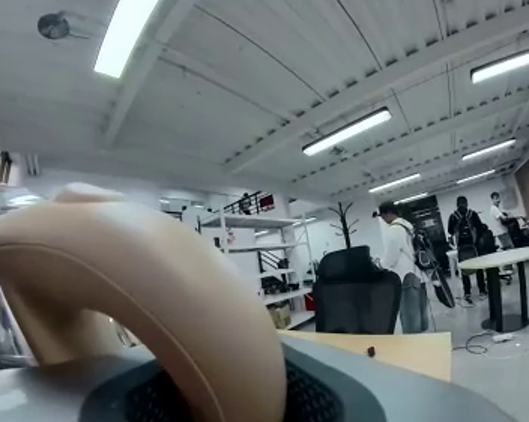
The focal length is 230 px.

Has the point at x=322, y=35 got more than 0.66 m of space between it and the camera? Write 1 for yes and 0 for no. 1
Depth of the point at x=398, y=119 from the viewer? 2.23 m.
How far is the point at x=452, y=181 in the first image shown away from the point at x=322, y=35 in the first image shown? 3.54 m.
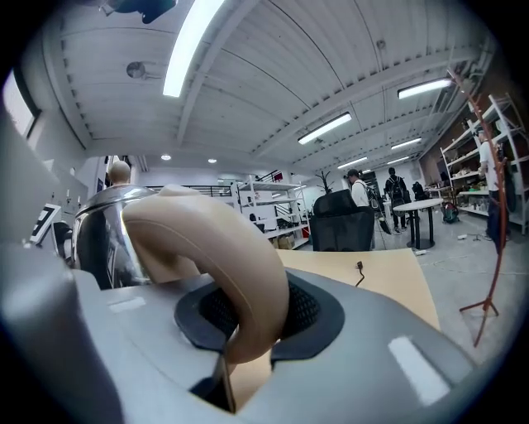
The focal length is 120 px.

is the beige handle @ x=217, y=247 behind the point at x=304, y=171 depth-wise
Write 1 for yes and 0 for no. 0
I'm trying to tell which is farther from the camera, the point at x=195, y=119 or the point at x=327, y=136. The point at x=327, y=136.
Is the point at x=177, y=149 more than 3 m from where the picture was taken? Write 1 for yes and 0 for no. 0
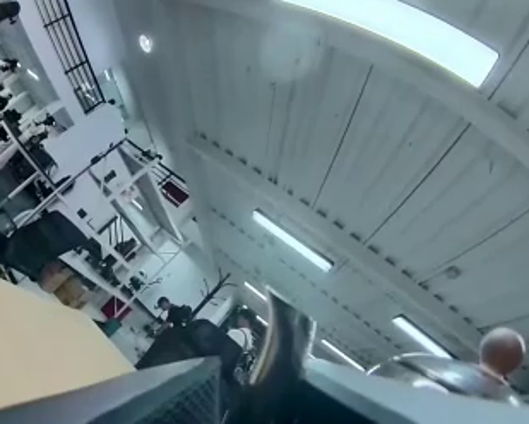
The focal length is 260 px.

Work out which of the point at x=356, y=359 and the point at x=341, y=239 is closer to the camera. The point at x=341, y=239.
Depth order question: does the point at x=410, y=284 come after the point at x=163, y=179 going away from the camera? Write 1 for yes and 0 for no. 0
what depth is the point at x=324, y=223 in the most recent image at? 2.09 m.
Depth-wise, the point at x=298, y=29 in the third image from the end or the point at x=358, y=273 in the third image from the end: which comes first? The point at x=358, y=273 in the third image from the end.
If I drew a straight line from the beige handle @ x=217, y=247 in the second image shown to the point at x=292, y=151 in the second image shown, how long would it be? 2.86 m.
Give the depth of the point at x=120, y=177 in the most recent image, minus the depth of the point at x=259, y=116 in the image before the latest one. 0.53 m.
